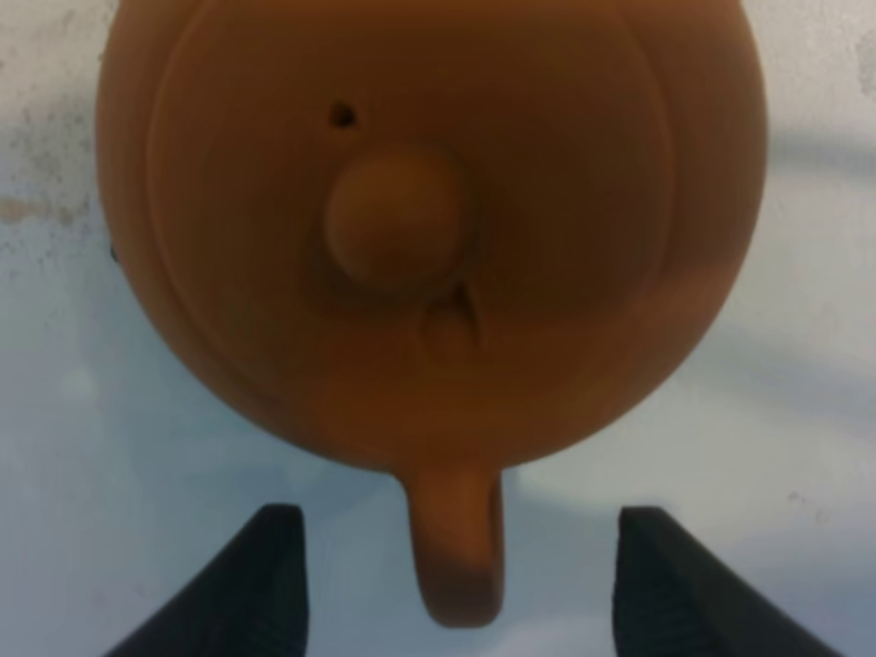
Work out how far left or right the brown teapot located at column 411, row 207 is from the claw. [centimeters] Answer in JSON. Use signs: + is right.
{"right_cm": -0.7}

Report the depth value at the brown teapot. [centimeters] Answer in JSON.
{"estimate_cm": 8.6}

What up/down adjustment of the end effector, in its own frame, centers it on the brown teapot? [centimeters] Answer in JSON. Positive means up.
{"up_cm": 5.4}

